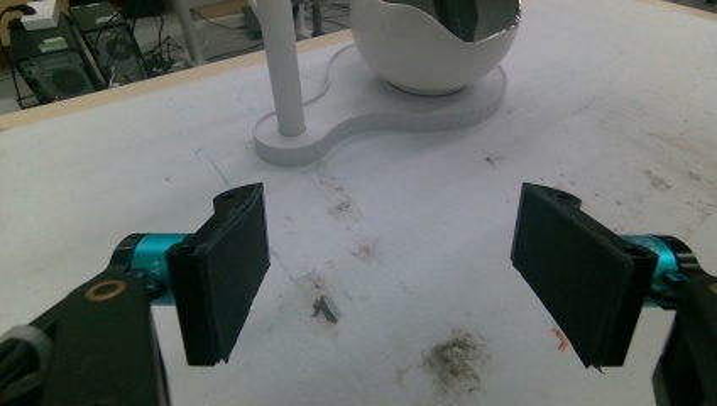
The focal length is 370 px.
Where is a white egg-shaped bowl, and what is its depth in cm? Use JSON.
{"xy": [415, 53], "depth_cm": 26.4}
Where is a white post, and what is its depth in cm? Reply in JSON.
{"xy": [283, 68], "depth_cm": 23.9}
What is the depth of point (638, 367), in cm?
16.7
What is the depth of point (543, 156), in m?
0.278
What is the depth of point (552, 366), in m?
0.167
